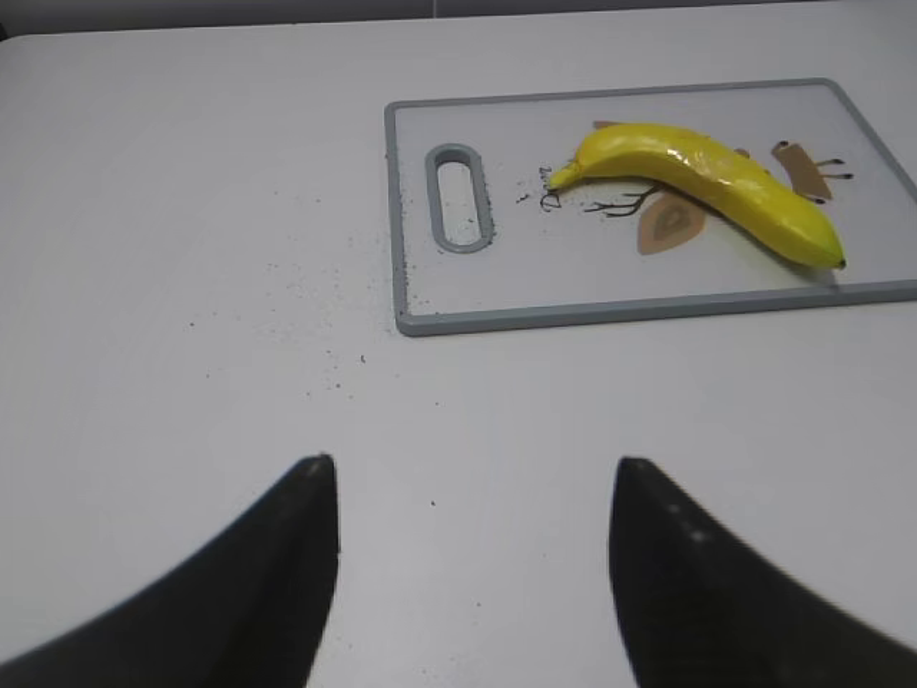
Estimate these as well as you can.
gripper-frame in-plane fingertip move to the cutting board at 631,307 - 10 centimetres to the right / 6 centimetres down
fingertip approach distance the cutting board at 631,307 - 29 centimetres
